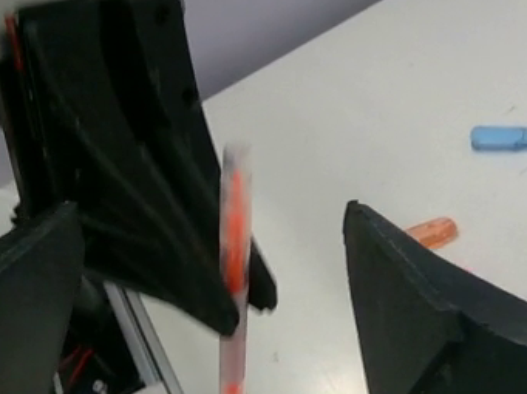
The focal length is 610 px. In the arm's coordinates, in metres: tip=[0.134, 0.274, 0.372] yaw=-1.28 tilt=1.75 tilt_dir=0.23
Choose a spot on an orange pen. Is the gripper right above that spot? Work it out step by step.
Orange pen: at (237, 178)
Going straight down, the gripper lands: below the picture
Error right in the picture ≈ 0.001 m
Error up in the picture ≈ 0.029 m
Picture right, in the arm's axes = (cos(yaw), sin(yaw)) = (cos(-1.28), sin(-1.28)) = (0.287, -0.958)
Picture up, in the arm's axes = (-sin(yaw), cos(yaw)) = (0.958, 0.287)
Move = error right × picture right + error up × picture up = 0.001 × (0.287, -0.958) + 0.029 × (0.958, 0.287) = (0.028, 0.007) m
Goal = tip + move = (0.134, 0.274) + (0.028, 0.007) = (0.162, 0.281) m
Distance to move = √(0.028² + 0.007²) = 0.029 m
Lined up (within 0.02 m)? 0.029 ≥ 0.02, so no
